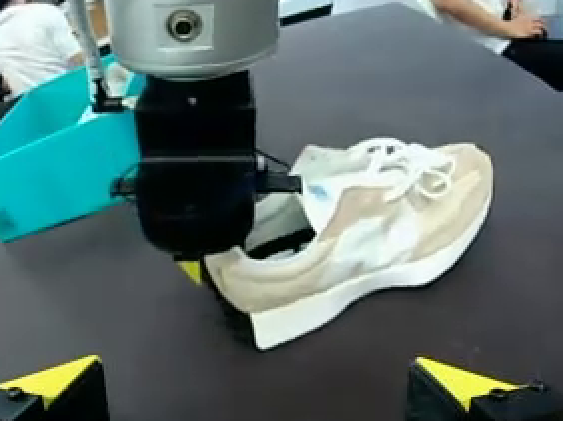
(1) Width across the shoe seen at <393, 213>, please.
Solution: The shoe seen at <393, 213>: about 5.1 inches.
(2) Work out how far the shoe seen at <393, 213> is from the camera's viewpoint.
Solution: Depth: 12.5 inches.
